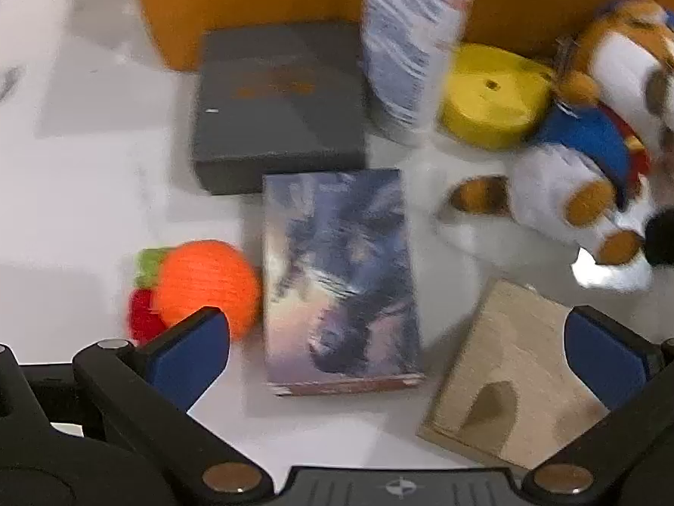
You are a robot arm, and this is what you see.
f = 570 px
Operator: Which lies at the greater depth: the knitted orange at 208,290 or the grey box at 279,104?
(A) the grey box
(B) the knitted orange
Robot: (A) the grey box
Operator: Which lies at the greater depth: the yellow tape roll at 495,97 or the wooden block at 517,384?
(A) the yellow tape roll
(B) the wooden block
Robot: (A) the yellow tape roll
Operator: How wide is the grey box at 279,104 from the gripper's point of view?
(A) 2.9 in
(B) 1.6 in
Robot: (A) 2.9 in
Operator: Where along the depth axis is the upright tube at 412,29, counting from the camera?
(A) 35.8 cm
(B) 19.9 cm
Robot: (B) 19.9 cm
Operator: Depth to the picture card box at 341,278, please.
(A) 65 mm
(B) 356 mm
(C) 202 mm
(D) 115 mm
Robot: (C) 202 mm
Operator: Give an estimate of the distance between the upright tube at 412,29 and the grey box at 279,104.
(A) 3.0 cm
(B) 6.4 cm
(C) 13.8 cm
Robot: (B) 6.4 cm
